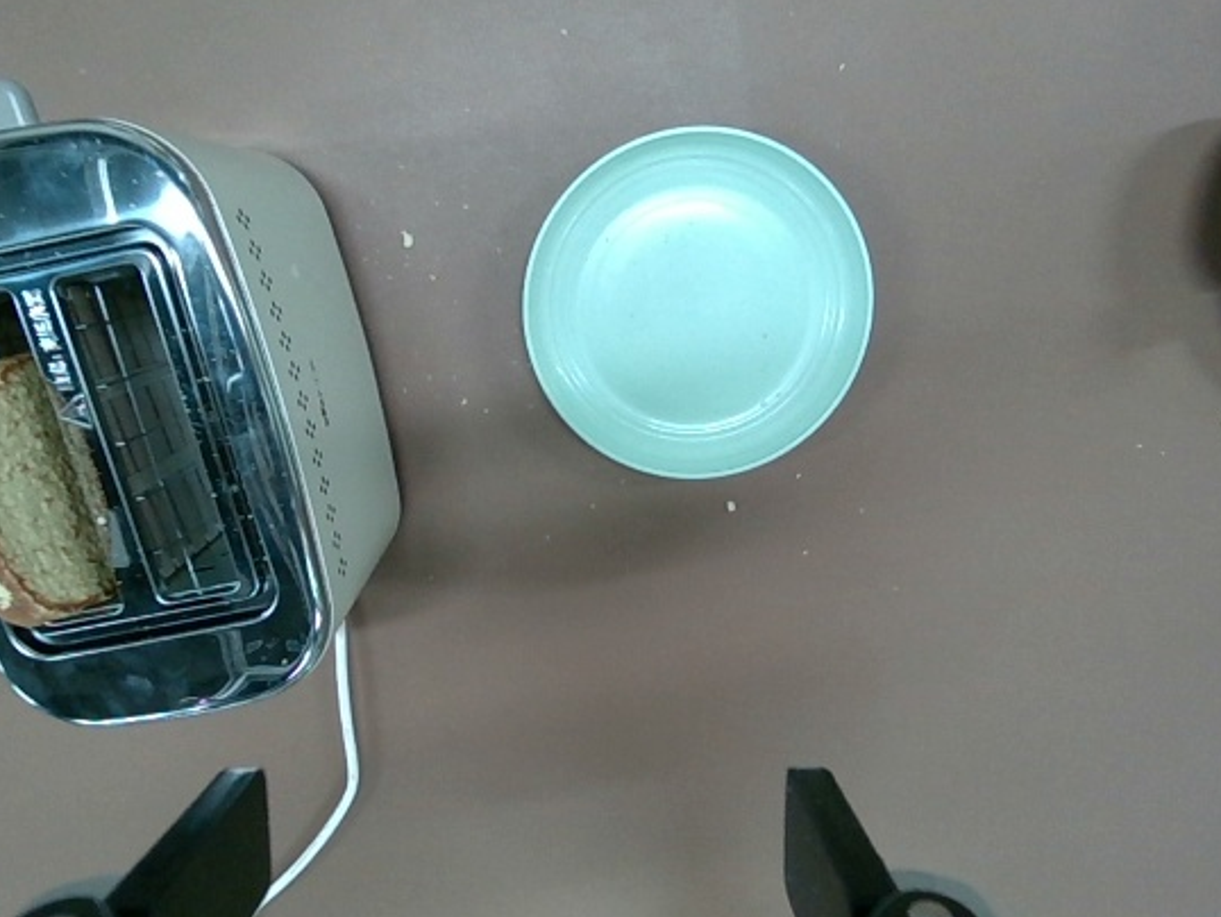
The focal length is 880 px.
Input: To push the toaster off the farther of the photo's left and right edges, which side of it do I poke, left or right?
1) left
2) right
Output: 1
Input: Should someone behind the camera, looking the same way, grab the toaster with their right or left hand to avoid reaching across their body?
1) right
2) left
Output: 2
